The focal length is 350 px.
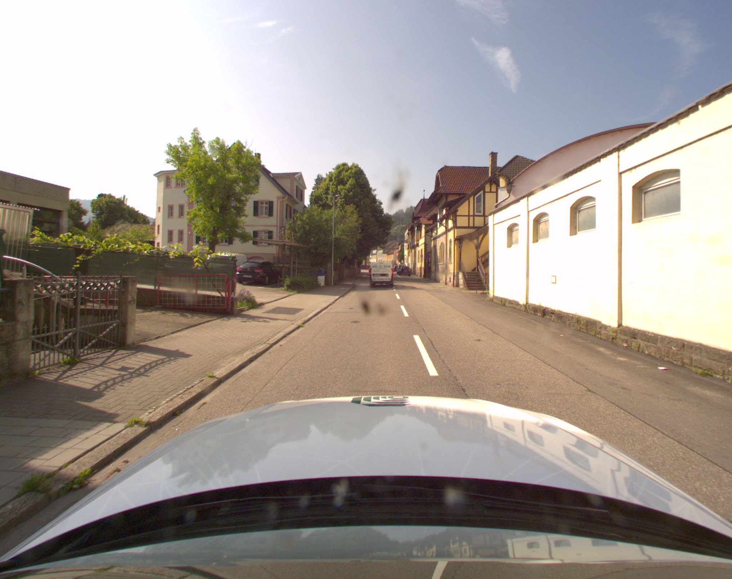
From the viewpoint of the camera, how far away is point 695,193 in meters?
5.16

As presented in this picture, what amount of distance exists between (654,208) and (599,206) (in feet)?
4.33

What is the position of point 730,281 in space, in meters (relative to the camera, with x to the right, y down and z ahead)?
(5.04, -0.11, 4.70)

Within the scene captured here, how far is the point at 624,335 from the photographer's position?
6863 mm

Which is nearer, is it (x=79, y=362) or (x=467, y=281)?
(x=79, y=362)

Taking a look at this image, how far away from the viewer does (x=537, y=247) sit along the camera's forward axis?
10.9 meters

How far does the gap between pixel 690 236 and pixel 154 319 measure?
1095 cm

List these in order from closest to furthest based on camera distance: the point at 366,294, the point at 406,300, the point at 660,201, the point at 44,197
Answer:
the point at 660,201
the point at 406,300
the point at 366,294
the point at 44,197

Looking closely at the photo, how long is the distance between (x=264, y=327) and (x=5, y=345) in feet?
15.1

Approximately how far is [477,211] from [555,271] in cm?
1974

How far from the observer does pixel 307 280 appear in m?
20.0

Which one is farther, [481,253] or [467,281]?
[481,253]

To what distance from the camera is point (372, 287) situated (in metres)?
25.3

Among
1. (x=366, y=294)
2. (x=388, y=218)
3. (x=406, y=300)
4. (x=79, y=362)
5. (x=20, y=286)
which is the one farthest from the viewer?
(x=388, y=218)

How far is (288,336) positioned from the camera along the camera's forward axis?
781 cm

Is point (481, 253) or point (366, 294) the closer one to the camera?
point (366, 294)

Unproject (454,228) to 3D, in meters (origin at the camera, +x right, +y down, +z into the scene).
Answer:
(6.87, -4.70, 26.70)

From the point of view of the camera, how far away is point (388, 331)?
8.35 metres

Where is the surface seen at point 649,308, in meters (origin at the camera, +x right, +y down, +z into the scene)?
(5.15, 0.33, 6.25)

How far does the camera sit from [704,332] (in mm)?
5136

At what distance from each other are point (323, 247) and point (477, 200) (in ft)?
49.5

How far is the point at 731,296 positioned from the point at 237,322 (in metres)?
9.33

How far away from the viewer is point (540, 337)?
7.70 meters
